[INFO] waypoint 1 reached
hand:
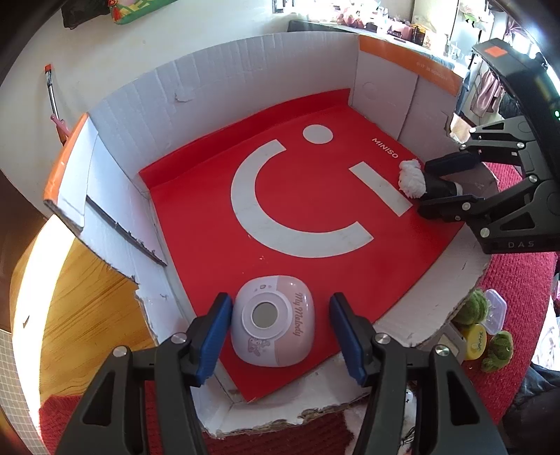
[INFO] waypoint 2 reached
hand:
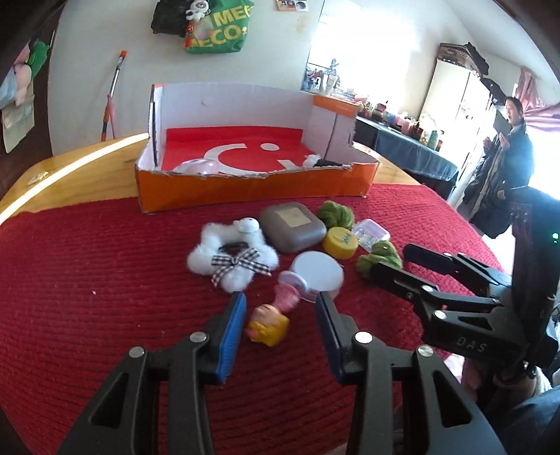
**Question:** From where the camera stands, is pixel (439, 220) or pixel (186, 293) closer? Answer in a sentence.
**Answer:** Pixel (186, 293) is closest.

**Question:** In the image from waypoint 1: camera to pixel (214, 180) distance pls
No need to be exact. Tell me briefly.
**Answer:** About 180 millimetres from the camera.

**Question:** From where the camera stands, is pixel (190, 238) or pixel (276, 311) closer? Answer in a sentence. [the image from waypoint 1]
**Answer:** Pixel (276, 311) is closer.

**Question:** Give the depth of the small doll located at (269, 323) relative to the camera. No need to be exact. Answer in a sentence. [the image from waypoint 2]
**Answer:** I'd say 106 millimetres.

